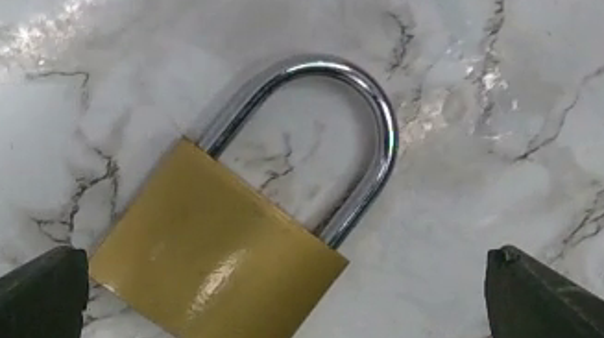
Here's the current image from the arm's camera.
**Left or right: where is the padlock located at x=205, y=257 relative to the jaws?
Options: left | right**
left

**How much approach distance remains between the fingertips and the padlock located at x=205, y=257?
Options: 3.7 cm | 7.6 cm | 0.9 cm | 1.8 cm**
3.7 cm

